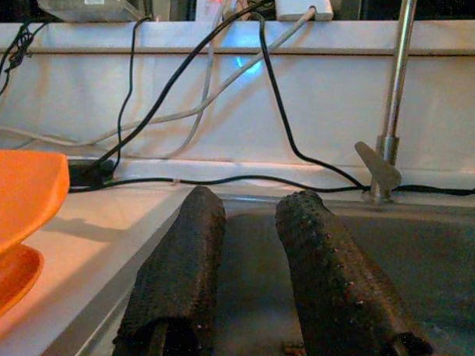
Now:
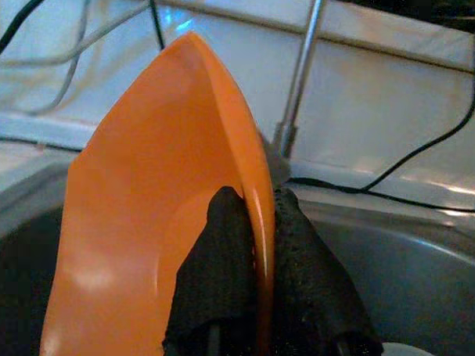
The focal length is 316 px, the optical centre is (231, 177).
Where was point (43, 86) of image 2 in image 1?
[173, 135]
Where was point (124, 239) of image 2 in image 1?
hidden
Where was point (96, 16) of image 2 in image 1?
[212, 73]
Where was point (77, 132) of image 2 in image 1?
[200, 168]
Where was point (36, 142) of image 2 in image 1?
[172, 180]
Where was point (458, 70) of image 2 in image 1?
out of view
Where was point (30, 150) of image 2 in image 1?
[169, 186]
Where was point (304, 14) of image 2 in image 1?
[393, 38]
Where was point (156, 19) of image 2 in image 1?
[268, 66]
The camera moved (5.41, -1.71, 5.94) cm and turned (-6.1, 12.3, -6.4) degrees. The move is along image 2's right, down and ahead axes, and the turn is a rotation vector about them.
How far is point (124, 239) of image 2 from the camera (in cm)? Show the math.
Same point in image 1: hidden, so can't triangulate
Depth ~ 20.8 cm
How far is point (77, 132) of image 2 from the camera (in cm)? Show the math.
Same point in image 1: (200, 168)
Lens distortion: small
Without the rotation = (200, 168) rotated by (6.1, -12.3, 6.4) degrees = (132, 125)
Shift in x = 132 - 77 = 55 px
Pixels from centre = 132 - 231 = -99 px
Depth = (focal length * move right - pixels from centre * move ahead) / shift = (316 * 5.41 - (-99) * 5.94) / 55 = (1709.56 - (-588.06)) / 55 = 2297.62 / 55 = 41.8 cm
